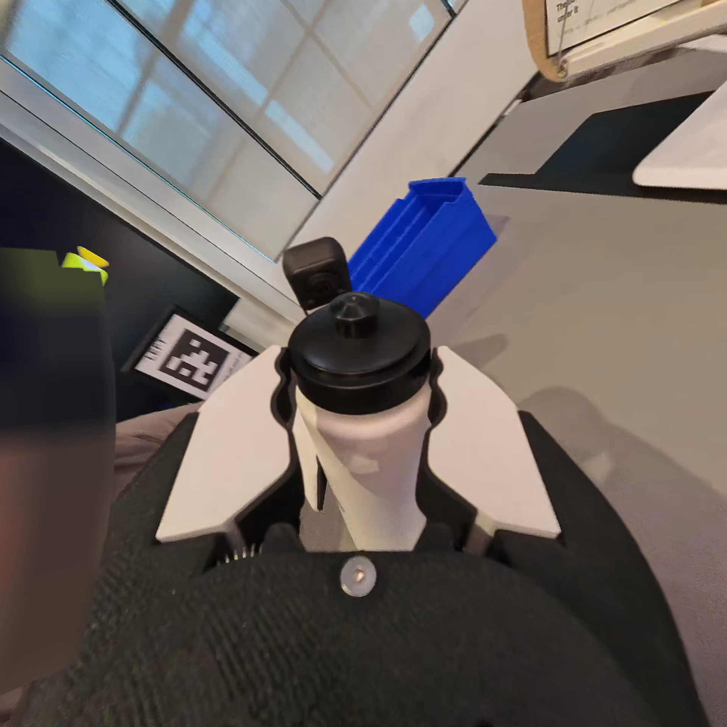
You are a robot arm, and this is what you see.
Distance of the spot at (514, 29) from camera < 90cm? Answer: Nope.
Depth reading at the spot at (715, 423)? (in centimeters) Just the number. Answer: 18.1
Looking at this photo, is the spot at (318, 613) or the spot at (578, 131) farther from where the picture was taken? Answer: spot at (578, 131)
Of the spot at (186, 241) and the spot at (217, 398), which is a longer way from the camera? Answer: spot at (186, 241)
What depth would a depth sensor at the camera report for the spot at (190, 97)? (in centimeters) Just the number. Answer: 220.8
